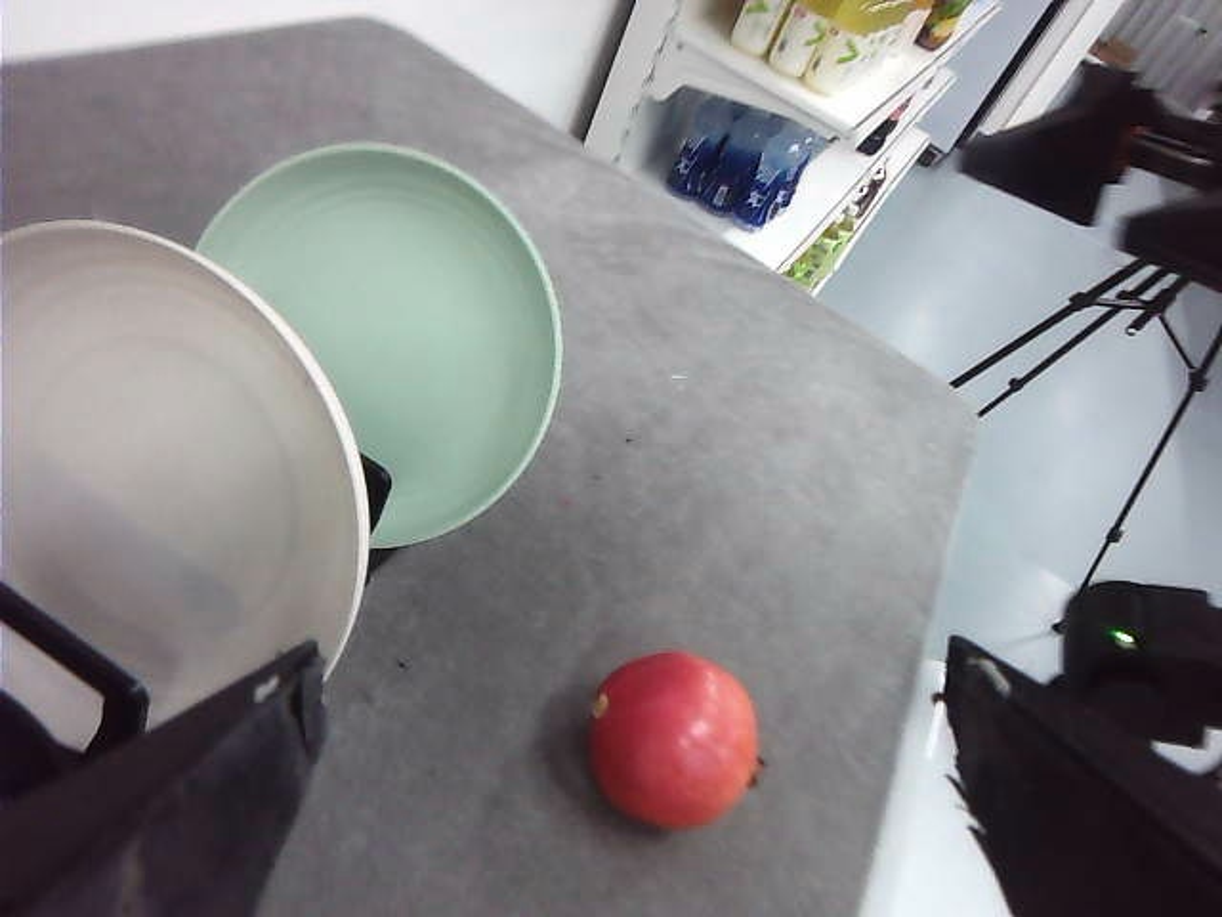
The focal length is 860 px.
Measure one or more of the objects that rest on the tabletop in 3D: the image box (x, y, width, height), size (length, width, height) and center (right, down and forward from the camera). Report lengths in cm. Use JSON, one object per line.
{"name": "red pomegranate", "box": [590, 651, 172, 178], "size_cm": [7.3, 6.9, 6.8], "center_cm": [2.5, 14.1, 41.8]}

